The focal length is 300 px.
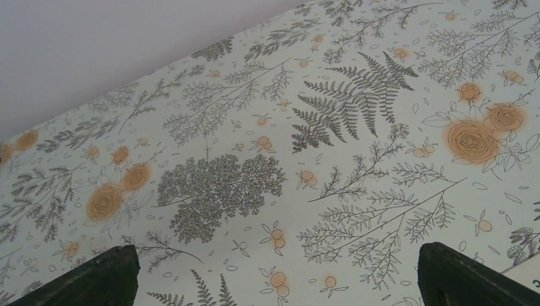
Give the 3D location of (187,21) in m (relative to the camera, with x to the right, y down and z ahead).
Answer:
(-0.102, -0.163, 0.370)

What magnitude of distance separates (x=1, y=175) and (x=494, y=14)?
0.60m

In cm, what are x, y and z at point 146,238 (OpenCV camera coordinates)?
(-11.8, 8.2, 28.5)

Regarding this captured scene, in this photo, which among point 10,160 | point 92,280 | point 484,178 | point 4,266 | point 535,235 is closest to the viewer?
point 92,280

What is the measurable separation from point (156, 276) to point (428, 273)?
244mm

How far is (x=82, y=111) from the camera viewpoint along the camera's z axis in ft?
1.24

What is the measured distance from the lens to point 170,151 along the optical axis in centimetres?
32.6

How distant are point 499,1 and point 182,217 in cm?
42.3

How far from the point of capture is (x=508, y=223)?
23.4cm

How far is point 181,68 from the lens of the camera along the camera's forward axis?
0.38 m

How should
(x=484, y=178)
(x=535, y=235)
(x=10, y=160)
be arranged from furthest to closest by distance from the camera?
1. (x=10, y=160)
2. (x=484, y=178)
3. (x=535, y=235)

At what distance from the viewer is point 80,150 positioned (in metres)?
0.35

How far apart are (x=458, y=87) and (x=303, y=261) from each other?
22.9 cm

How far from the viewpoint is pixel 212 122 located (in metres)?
0.33

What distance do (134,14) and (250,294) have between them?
12.61 inches

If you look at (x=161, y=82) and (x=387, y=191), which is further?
(x=161, y=82)

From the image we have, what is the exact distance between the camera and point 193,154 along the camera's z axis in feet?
1.04

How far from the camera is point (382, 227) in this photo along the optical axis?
0.823 feet

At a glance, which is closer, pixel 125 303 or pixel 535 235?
pixel 125 303

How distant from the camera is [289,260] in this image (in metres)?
0.25

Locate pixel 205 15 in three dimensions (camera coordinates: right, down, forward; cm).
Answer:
(-8.1, -17.2, 37.4)

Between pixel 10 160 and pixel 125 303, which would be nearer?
pixel 125 303

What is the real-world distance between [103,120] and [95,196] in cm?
10.0
